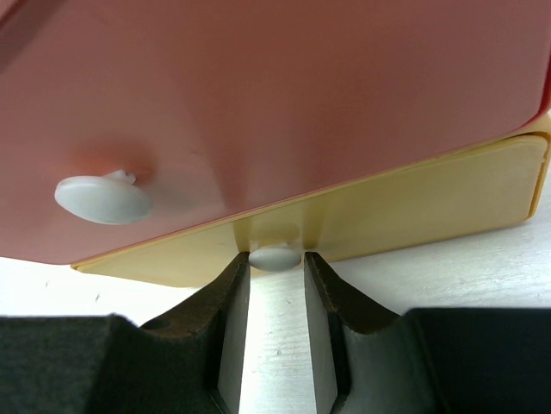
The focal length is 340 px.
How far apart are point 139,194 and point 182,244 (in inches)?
2.22

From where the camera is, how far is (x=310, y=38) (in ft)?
0.16

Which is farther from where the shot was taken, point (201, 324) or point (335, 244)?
point (335, 244)

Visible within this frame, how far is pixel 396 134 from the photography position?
7.3cm

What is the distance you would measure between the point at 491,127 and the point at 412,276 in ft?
0.29

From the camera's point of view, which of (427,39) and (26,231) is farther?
(26,231)

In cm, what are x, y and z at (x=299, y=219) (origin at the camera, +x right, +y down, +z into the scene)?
(0.7, 0.3, 11.5)

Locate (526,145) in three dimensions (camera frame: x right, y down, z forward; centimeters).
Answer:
(5.7, -1.5, 7.7)

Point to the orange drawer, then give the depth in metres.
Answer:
[258,103], 0.063 metres

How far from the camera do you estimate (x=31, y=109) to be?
6.1cm

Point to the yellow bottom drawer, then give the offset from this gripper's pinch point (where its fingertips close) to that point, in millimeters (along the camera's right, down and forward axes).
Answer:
(413, 198), offset (43, -27, -46)

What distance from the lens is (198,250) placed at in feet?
0.47

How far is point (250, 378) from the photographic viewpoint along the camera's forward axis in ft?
0.56

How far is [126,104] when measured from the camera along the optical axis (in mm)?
61

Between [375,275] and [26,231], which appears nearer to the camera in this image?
[26,231]

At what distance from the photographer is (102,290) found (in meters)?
0.27

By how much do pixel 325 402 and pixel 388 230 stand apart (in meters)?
0.07

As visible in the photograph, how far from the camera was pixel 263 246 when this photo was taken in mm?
142

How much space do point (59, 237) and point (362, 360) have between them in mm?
119
